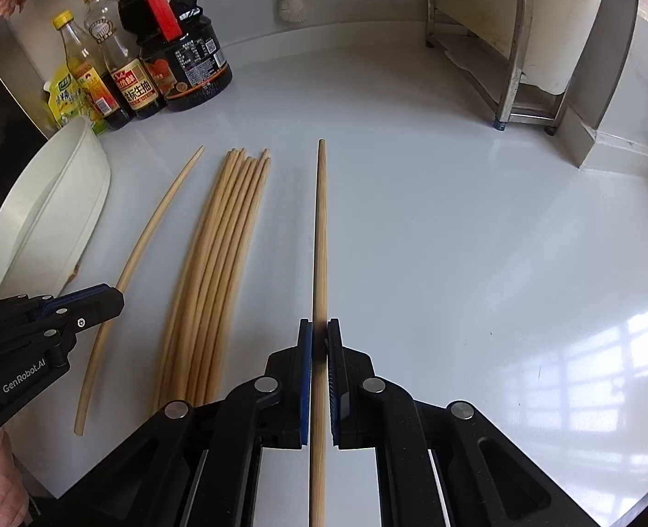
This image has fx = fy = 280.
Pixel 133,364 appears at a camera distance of 161 millimeters.
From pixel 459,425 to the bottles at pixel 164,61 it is 393 millimeters.
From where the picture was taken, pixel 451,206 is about 180 millimeters away.
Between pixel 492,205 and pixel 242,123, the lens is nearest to pixel 492,205.
